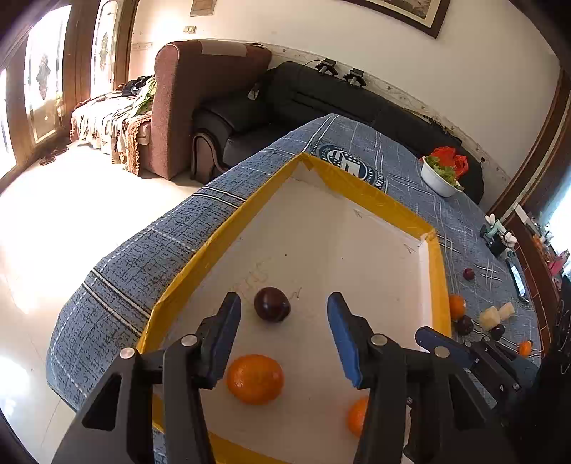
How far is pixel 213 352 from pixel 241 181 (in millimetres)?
228

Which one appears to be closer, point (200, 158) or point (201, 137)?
point (201, 137)

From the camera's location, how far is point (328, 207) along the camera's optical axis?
28.2 cm

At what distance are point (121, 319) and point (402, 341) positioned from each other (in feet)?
0.823

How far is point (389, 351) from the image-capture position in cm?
6.7

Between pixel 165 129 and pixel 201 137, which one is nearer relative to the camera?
pixel 165 129

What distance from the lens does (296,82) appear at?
1.246 metres

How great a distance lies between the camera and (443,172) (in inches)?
18.61

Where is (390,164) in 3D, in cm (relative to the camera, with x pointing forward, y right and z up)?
(47.5, 26.2, 18.8)

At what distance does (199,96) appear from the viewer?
101.6cm

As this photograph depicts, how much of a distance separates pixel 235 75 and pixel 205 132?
18.70 inches

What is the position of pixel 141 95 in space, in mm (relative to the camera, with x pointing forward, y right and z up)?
(1184, -1140, 1156)

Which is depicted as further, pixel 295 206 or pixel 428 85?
pixel 428 85

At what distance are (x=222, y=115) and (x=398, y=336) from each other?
126.9 centimetres

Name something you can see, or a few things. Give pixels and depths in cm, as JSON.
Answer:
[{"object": "dark plum", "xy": [271, 304], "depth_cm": 15.3}]

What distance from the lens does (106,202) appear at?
3.443 ft

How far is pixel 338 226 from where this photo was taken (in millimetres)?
264

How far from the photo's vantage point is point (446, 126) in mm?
1200
